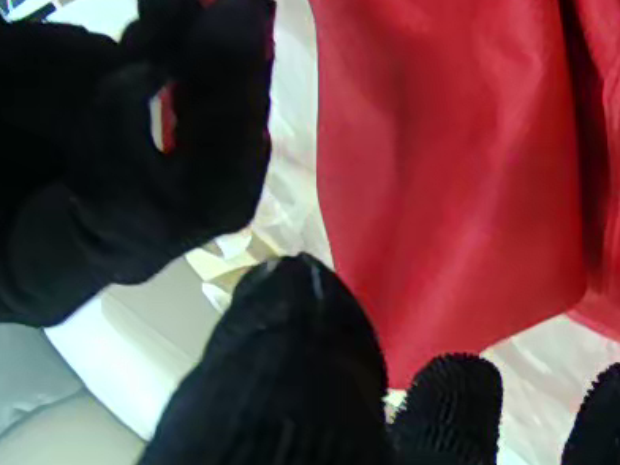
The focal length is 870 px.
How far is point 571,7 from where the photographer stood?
7.32 inches

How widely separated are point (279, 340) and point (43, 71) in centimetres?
14.2

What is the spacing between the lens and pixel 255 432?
0.071 m

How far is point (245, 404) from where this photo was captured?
73 mm

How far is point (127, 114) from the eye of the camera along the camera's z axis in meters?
0.164

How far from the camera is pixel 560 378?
0.345 metres

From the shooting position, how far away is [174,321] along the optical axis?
790mm

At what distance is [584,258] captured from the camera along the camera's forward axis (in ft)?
0.727

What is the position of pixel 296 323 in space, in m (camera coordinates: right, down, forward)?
(-0.001, 0.009, 0.081)

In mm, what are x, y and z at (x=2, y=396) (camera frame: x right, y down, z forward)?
(-262, 146, 797)

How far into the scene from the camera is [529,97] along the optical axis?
196mm

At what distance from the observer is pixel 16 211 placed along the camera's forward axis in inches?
7.04

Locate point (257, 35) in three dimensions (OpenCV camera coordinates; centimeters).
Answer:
(-0.9, -4.0, 18.9)

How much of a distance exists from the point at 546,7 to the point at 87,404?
2.146 feet
